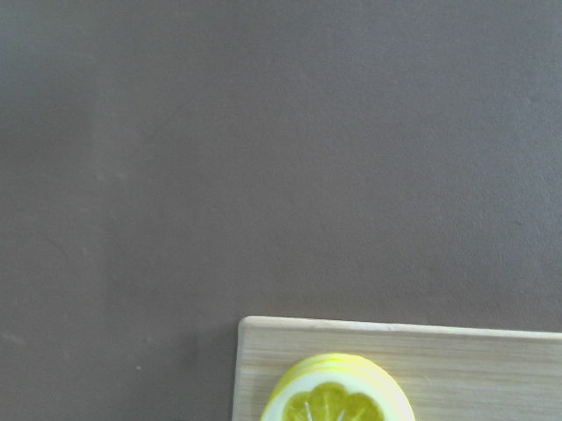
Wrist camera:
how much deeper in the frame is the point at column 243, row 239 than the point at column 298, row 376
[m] 0.045 metres
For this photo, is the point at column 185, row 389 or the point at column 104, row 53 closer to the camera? the point at column 185, row 389
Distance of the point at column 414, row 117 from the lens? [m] 0.208 metres
